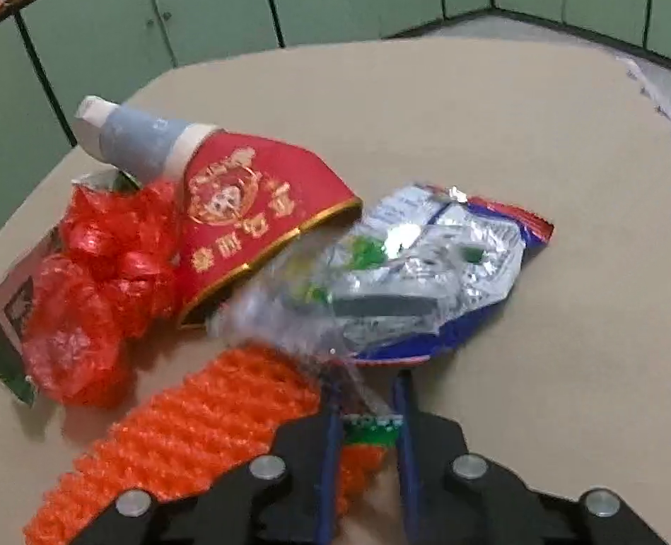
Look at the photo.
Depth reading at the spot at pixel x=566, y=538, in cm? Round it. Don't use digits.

six centimetres

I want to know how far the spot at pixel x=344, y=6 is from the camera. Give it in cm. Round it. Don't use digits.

one hundred sixty centimetres

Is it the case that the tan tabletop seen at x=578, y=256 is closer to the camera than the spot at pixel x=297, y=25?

yes

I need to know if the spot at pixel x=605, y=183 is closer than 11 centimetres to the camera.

no

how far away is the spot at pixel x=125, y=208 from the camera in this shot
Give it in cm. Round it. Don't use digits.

eighteen centimetres

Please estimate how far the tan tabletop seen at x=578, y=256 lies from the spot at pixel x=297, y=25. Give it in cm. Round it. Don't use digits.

one hundred seventy-one centimetres

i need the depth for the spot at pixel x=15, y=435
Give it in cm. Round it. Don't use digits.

seventeen centimetres

